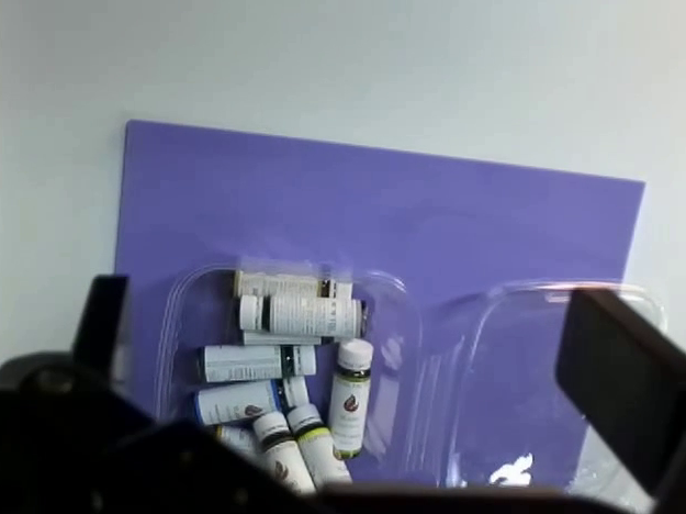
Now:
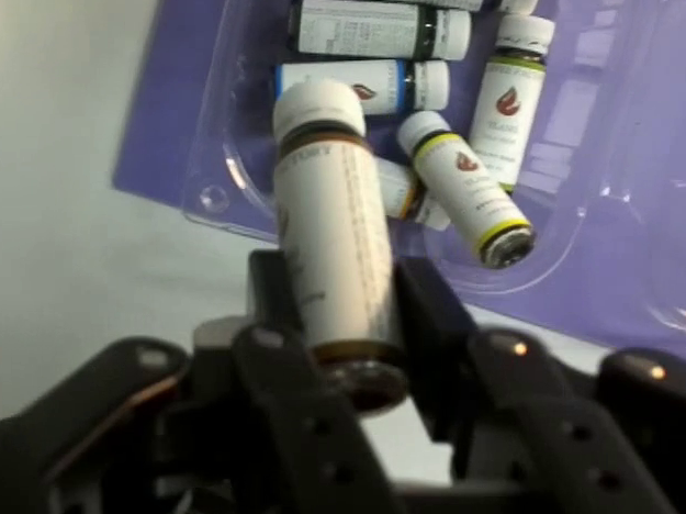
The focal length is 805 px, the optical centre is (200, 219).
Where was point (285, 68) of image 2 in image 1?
[201, 396]
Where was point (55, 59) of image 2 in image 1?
hidden
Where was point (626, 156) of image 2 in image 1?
[434, 408]
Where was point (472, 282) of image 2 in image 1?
hidden
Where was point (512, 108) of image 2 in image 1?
[353, 407]
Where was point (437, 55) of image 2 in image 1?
[297, 373]
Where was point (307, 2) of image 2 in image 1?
[207, 358]
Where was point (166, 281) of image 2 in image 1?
out of view
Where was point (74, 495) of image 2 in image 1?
on the gripper
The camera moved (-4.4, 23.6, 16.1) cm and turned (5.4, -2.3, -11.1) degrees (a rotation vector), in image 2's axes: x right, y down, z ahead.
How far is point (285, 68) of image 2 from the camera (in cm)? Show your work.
Same point in image 1: (201, 396)
Lens distortion: small
Without the rotation = (201, 396) rotated by (-5.4, 2.3, 11.1) degrees = (191, 477)
Disparity in y = 477 − 68 = 409 px
Pixels from centre = 477 − 219 = 258 px
Depth = (focal length × move down − pixels from centre × move ahead) ÷ disparity = (805 × 23.6 − 258 × 16.1) ÷ 409 = (18998 − 4153.8) ÷ 409 = 14844.2 ÷ 409 = 36.3 cm
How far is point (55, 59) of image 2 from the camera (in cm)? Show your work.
Same point in image 1: hidden, so can't triangulate
Estimated depth ≈ 40.3 cm
